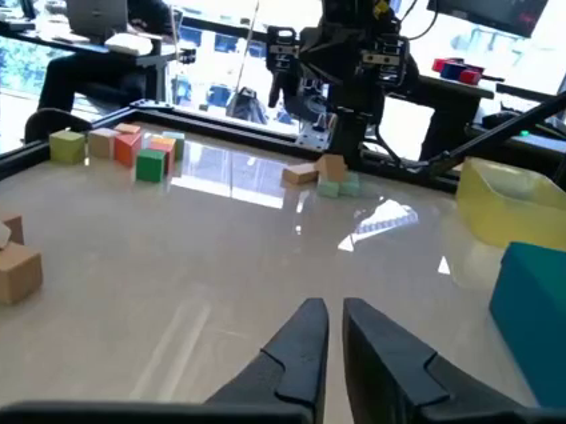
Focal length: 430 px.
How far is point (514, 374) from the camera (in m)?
0.341
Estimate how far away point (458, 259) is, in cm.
50.6
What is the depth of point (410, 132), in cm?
112.7
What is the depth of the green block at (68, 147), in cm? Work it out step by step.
True size ≈ 4.0 cm
Edge pixels: (50, 147), (84, 147)
Size in the image = 84 - 50 = 34 px
Distance from the camera = focal length * true size / size in the image = 430 * 4.0 / 34 = 50.6 cm
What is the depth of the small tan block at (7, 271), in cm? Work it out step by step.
True size ≈ 3.8 cm
Edge pixels: (0, 251), (19, 301)
Size in the image = sqrt((19 - 0)^2 + (301 - 251)^2) = 53 px
Distance from the camera = focal length * true size / size in the image = 430 * 3.8 / 53 = 30.8 cm
